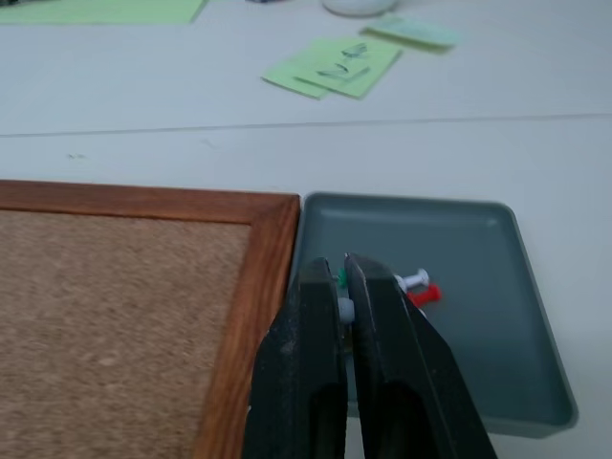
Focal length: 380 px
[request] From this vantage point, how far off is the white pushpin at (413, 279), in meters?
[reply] 0.154
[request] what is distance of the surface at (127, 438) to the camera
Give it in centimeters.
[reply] 11.1
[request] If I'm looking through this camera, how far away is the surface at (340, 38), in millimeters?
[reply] 320
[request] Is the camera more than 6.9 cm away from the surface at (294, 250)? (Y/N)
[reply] Y.
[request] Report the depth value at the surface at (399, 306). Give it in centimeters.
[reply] 7.1
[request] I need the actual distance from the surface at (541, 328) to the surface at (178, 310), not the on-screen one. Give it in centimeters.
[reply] 13.4
